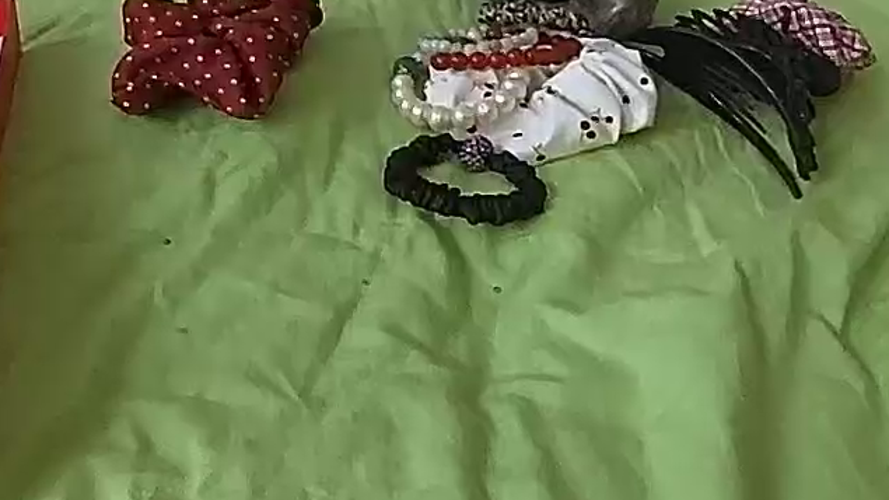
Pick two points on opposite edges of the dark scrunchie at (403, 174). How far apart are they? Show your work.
Actual size ≈ 5.9 cm
Edges: (387, 162), (547, 198)
Size in the image = sqrt((547 - 387)^2 + (198 - 162)^2) = 164 px
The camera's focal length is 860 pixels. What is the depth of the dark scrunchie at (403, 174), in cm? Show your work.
Distance = focal length * actual size / size in the image = 860 * 5.9 / 164 = 30.9 cm
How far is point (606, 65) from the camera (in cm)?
31.7
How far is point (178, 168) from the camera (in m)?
0.31
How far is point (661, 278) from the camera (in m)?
0.28
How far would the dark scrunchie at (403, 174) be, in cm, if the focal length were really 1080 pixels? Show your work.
Distance = focal length * actual size / size in the image = 1080 * 5.9 / 164 = 38.9 cm
